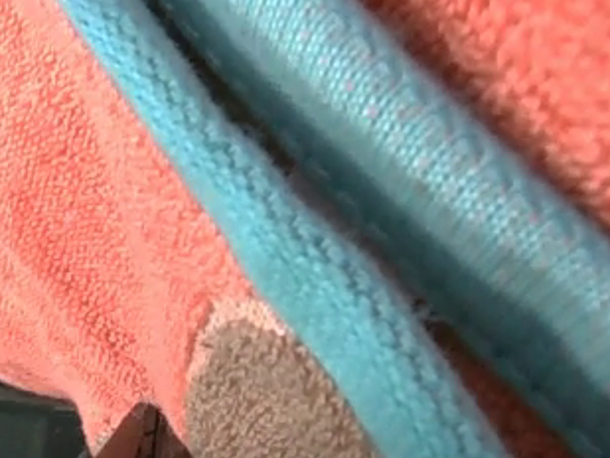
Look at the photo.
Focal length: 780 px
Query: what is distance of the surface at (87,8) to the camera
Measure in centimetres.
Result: 8.8 cm
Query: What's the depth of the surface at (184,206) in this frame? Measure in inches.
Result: 3.7 in
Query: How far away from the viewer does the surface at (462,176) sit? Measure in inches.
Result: 2.7 in
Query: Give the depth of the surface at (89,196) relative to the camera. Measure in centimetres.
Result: 11.5 cm
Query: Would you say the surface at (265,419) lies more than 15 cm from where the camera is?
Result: no
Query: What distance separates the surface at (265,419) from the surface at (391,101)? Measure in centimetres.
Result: 3.8 cm
